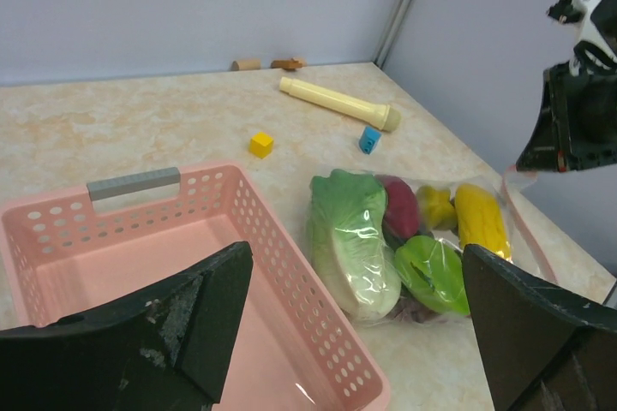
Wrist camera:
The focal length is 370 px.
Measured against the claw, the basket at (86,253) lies left.
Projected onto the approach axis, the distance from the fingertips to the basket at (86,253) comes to five inches.
